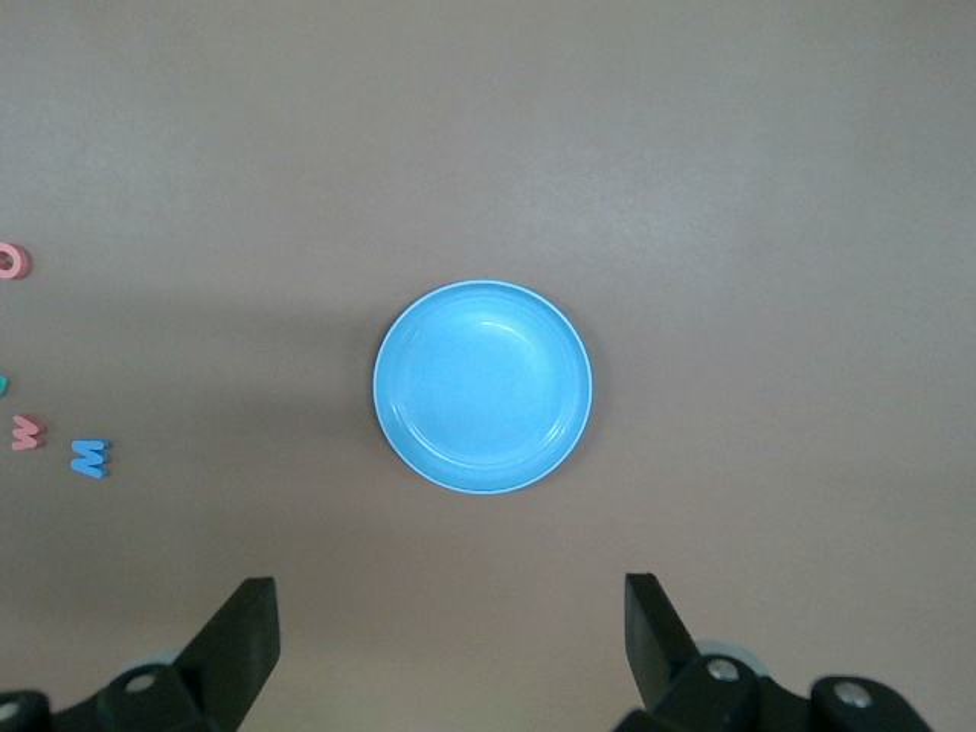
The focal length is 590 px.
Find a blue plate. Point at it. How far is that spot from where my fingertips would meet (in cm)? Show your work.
Where the fingertips would meet: at (452, 583), depth: about 16.4 cm
Blue plate: at (482, 380), depth: about 55.1 cm
Forward = object depth - fingertip depth = 55.1 - 16.4 = 38.7 cm
Right of the fingertips: about 0.3 cm
Down from the fingertips: about -4.9 cm
Total distance = sqrt(forward^2 + right^2 + down^2) = sqrt(38.7^2 + 0.3^2 + (-4.9)^2) = 39.0 cm
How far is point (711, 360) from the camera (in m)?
0.546
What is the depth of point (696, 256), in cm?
53.0
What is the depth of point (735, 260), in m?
0.529
